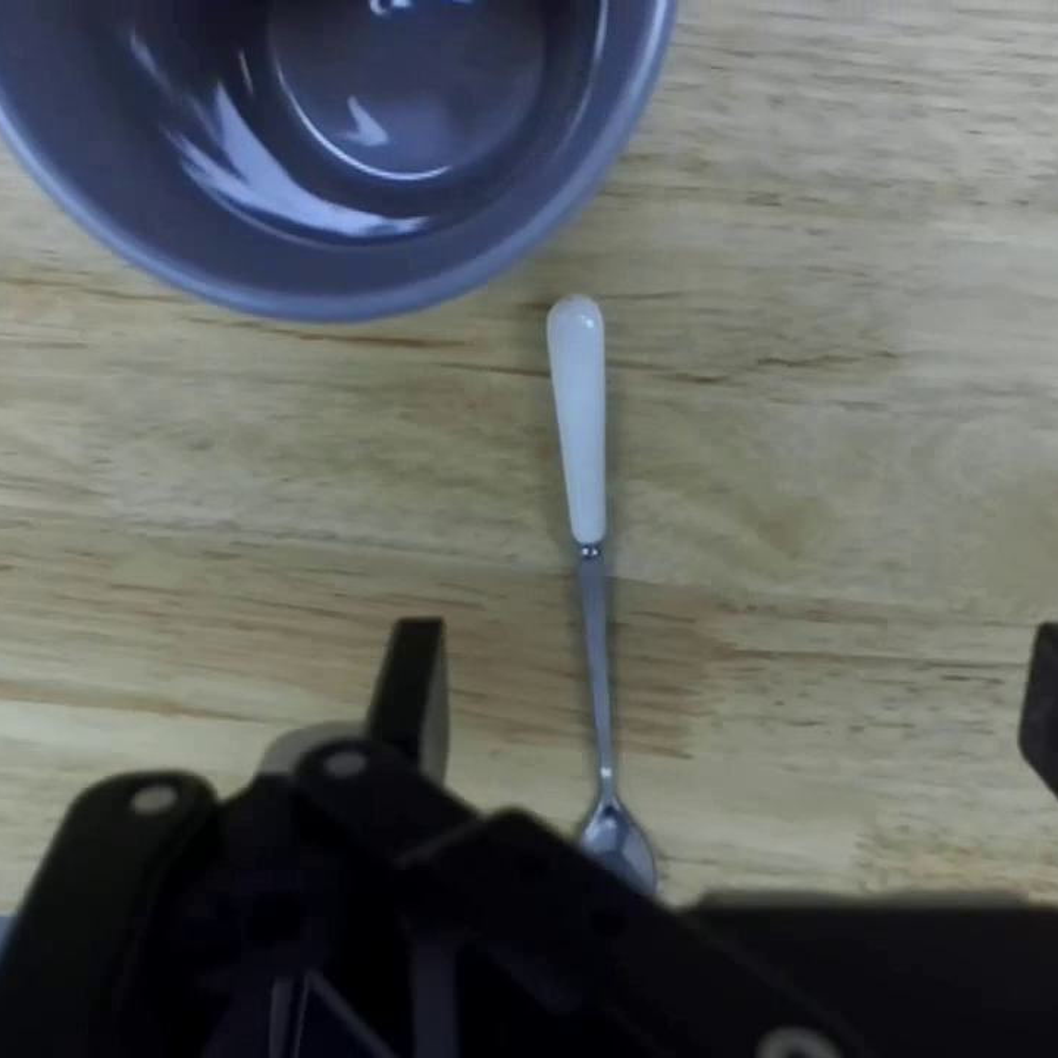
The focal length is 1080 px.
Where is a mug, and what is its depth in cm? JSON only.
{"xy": [184, 244], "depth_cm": 13.6}
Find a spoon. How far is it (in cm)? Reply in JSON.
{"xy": [591, 566], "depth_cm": 27.4}
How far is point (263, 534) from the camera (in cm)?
27.5
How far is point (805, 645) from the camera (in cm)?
28.8
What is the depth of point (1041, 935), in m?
0.093
